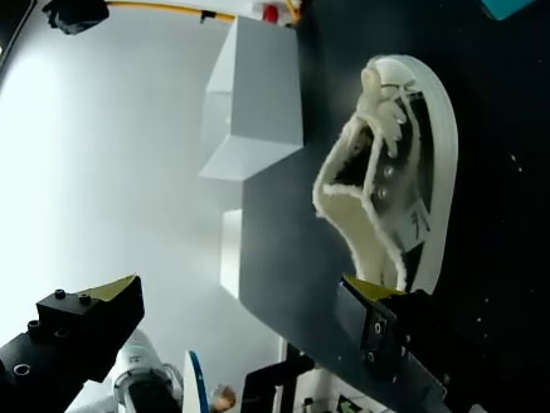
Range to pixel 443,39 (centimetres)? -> 19.8 centimeters
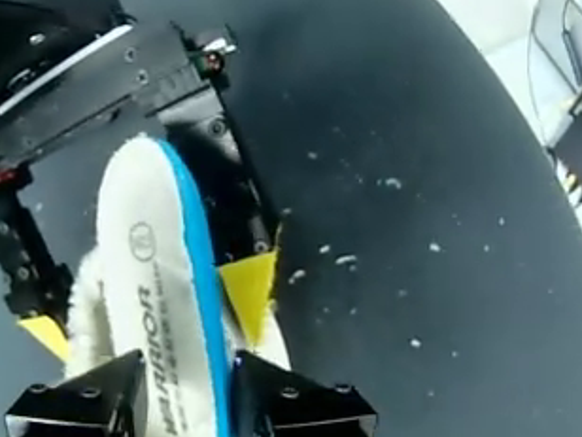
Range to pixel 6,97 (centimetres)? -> 9.7 centimeters
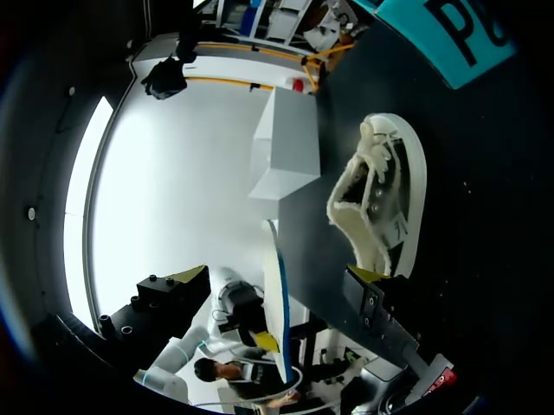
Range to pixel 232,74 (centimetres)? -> 177.2 centimeters
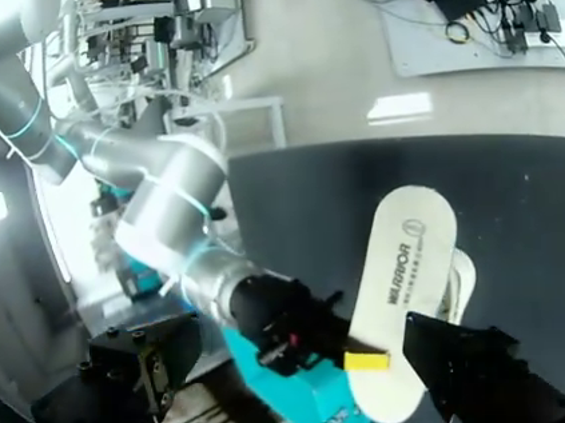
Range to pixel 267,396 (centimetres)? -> 72.1 centimeters
